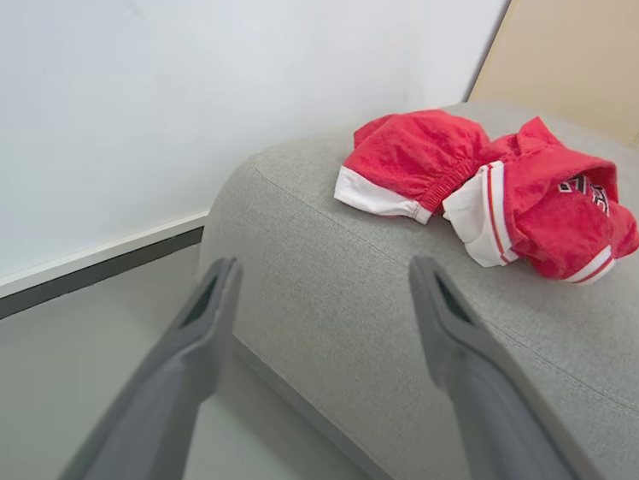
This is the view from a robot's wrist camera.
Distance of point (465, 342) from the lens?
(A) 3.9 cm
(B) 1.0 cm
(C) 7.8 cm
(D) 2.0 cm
C
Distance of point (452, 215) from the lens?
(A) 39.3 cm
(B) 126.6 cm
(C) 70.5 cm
A
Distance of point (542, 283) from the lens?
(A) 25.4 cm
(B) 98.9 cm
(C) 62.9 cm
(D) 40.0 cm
D
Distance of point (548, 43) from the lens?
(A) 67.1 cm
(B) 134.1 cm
B
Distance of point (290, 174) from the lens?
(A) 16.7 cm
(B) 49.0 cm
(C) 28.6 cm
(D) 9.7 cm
B
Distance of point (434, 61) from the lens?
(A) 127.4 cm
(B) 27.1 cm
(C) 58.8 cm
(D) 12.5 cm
A
